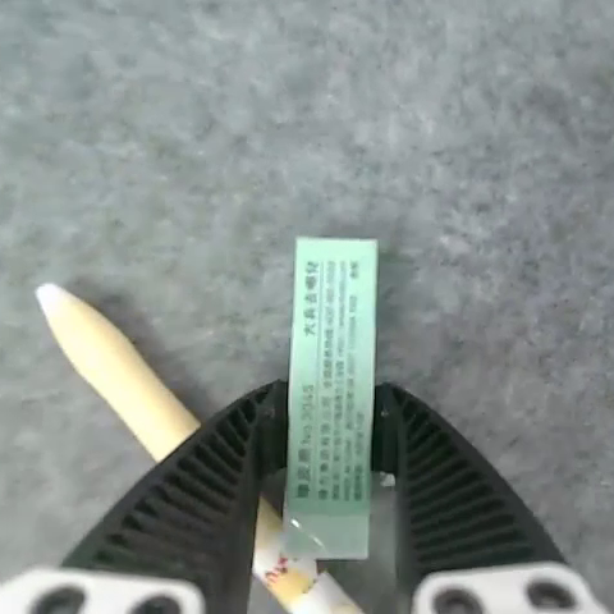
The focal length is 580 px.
Q: Not the length, the width: how wide is the small green stationery box?
A: 1.7 centimetres
Q: The small green stationery box — how long is it?
A: 6.3 centimetres
Q: Measure how far the cream pen @ (108, 365) and the small green stationery box @ (333, 385) are from each other.
A: 4.5 centimetres
Q: Find the depth of the small green stationery box.
A: 11.7 centimetres
